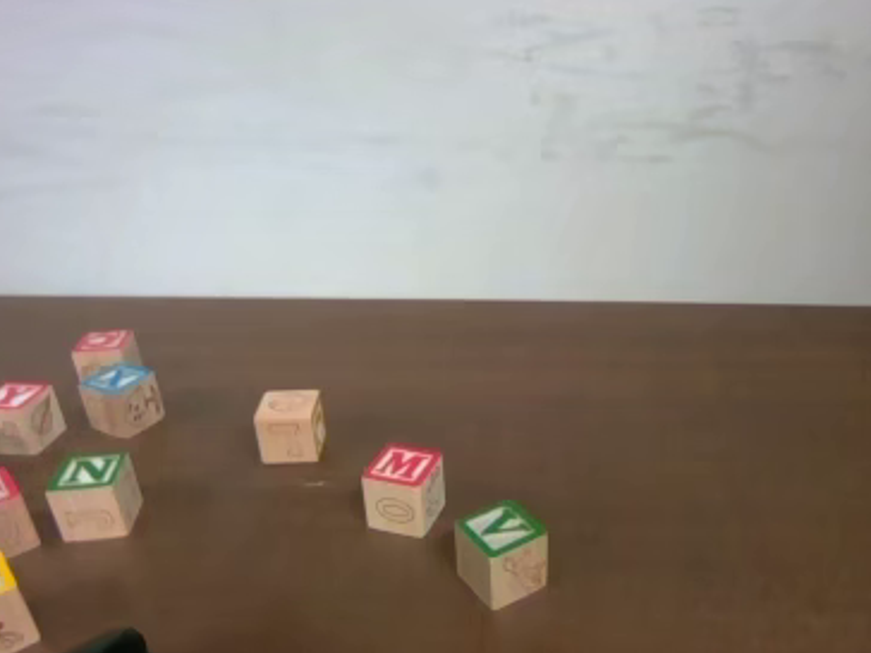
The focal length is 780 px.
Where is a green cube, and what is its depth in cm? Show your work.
Position in the image: (501, 553)
Endpoints: (483, 509), (522, 600)
Size in the image = √((522 - 483)² + (600 - 509)²) = 99 px
Physical size ≈ 4.2 cm
Distance = focal length · physical size / size in the image = 780 · 4.2 / 99 = 33.1 cm
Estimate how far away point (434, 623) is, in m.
0.33
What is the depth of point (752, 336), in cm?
57.0
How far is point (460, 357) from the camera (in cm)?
53.7
